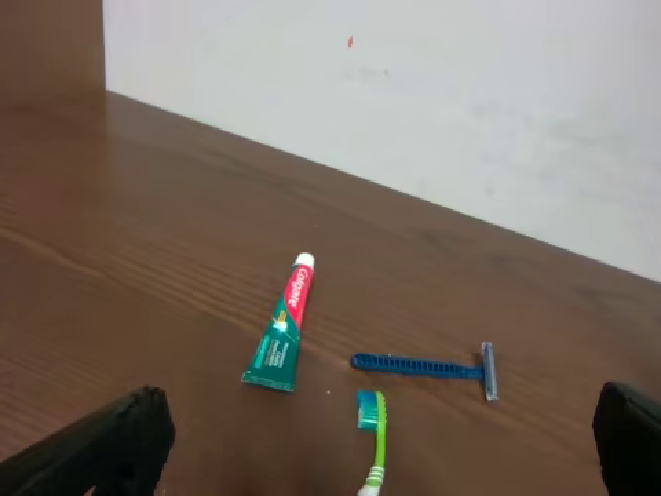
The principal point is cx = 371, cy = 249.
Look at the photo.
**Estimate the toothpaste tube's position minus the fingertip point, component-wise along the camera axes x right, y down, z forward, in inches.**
(-2.7, 1.9, 7.9)

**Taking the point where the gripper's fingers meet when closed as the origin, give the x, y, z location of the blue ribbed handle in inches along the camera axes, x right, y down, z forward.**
(0.5, 2.1, 9.5)

